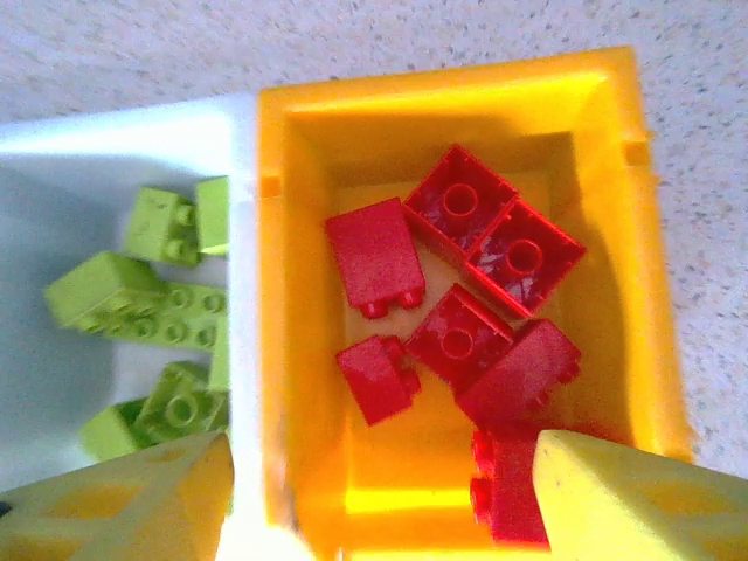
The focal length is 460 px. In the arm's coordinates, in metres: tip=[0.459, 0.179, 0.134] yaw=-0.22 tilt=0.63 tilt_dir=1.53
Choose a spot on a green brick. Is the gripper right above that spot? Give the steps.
Green brick: pixel (161, 233)
Where the gripper would land: (411, 407)
Error right in the picture ~ -0.108 m
Error up in the picture ~ 0.075 m
Picture right, in the arm's axes = (cos(yaw), sin(yaw)) = (cos(-0.22), sin(-0.22)) = (0.976, -0.218)
Picture up, in the arm's axes = (-sin(yaw), cos(yaw)) = (0.218, 0.976)
Move = error right * picture right + error up * picture up = -0.108 * (0.976, -0.218) + 0.075 * (0.218, 0.976) = (-0.089, 0.097) m
Goal = tip + move = (0.459, 0.179) + (-0.089, 0.097) = (0.370, 0.276) m
Length of the move = sqrt((-0.089)**2 + 0.097**2) = 0.132 m
Lined up (within 0.02 m)? 0.132 >= 0.02, so no
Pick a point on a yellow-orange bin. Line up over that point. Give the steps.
Yellow-orange bin: pixel (556, 123)
Where the gripper would land: (411, 407)
Error right in the picture ~ 0.056 m
Error up in the picture ~ 0.103 m
Picture right, in the arm's axes = (cos(yaw), sin(yaw)) = (cos(-0.22), sin(-0.22)) = (0.976, -0.218)
Picture up, in the arm's axes = (-sin(yaw), cos(yaw)) = (0.218, 0.976)
Move = error right * picture right + error up * picture up = 0.056 * (0.976, -0.218) + 0.103 * (0.218, 0.976) = (0.077, 0.088) m
Goal = tip + move = (0.459, 0.179) + (0.077, 0.088) = (0.536, 0.267) m
Length of the move = sqrt(0.077**2 + 0.088**2) = 0.117 m
Lined up before the move (within 0.02 m)? 0.117 >= 0.02, so no
